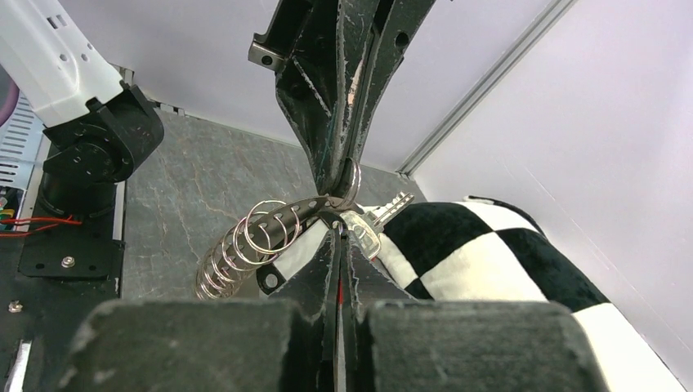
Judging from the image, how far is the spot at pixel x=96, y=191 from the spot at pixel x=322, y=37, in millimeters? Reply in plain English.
The spot at pixel x=96, y=191 and the spot at pixel x=322, y=37 are 310 mm apart.
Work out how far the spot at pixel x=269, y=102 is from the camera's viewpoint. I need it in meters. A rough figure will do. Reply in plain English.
Measured from the camera, the spot at pixel x=269, y=102 is 0.74 m away.
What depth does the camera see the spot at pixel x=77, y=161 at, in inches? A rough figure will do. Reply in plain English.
From the viewpoint of this photo, the spot at pixel x=77, y=161 is 12 in away.
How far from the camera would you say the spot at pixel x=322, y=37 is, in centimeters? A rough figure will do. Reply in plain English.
The range from the camera to the spot at pixel x=322, y=37 is 18 cm.
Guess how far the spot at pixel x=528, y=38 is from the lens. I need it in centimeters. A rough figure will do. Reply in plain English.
The distance between the lens and the spot at pixel x=528, y=38 is 82 cm.
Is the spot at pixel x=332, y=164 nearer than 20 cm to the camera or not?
Yes
